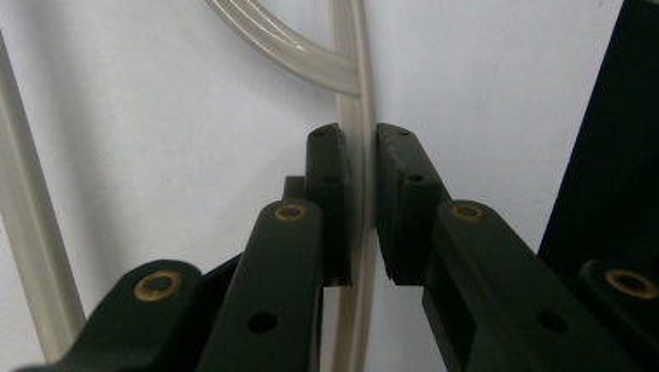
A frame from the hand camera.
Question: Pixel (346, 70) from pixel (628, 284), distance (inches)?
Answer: 3 inches.

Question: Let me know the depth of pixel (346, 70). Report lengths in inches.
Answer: 4 inches.

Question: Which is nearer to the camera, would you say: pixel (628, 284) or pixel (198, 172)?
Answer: Pixel (628, 284).

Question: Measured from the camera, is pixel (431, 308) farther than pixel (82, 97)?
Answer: Nope.

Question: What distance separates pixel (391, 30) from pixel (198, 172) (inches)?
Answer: 3 inches.

